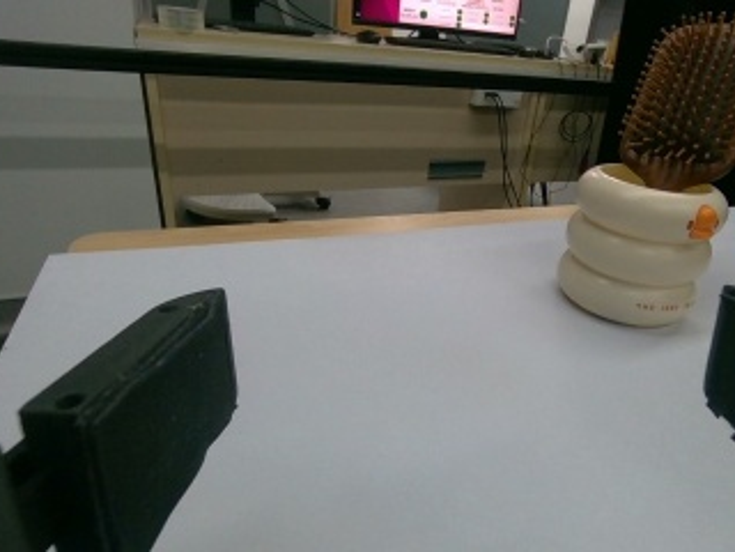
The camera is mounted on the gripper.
- the spot at pixel (246, 83) distance from lens: 1.35 m.
- the spot at pixel (511, 198) distance from lens: 1.80 m.
- the spot at pixel (292, 265) distance from lens: 0.41 m.
- the spot at pixel (400, 120) distance from lens: 1.54 m.
- the spot at pixel (325, 318) distance from lens: 0.34 m.
- the spot at pixel (256, 219) distance from lens: 2.01 m.
